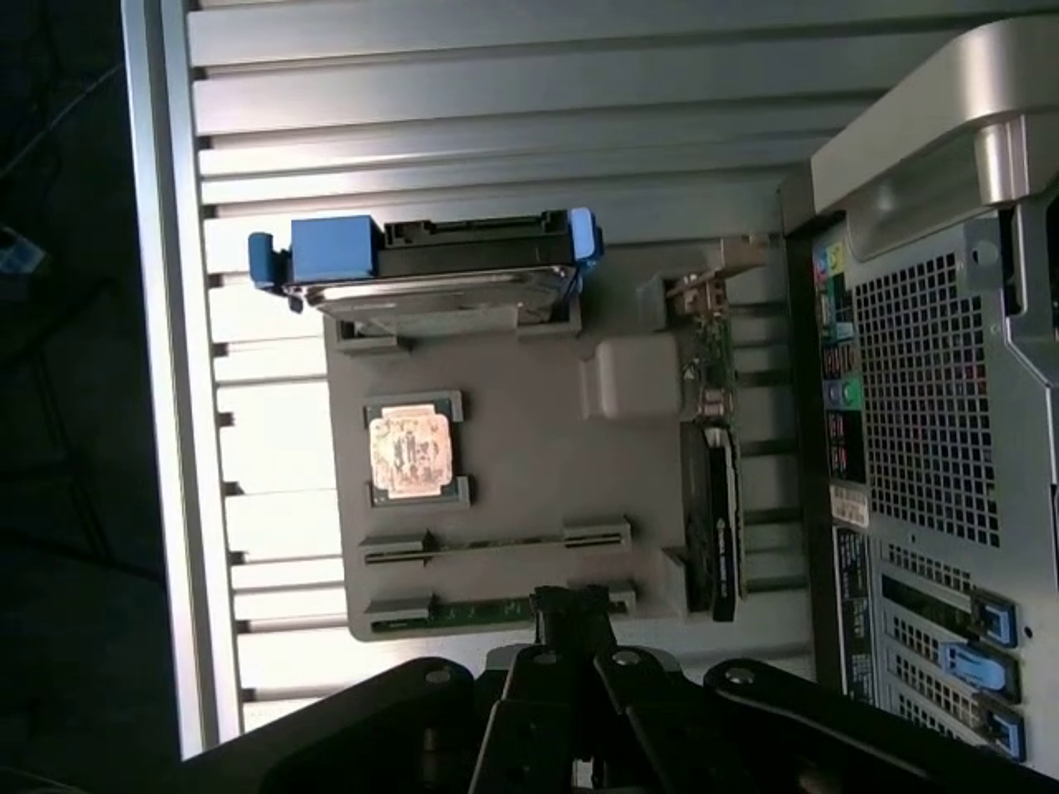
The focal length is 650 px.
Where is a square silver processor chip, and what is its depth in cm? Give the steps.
Position in the image: (409, 439)
Edge pixels: (408, 405), (414, 497)
Apparent size = √((414 - 408)² + (497 - 405)²) = 92 px
Real size ≈ 5.0 cm
Distance = focal length · real size / apparent size = 650 · 5.0 / 92 = 35.3 cm
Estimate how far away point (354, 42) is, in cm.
37.3
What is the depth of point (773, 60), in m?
0.375
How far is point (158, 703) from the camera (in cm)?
118.2
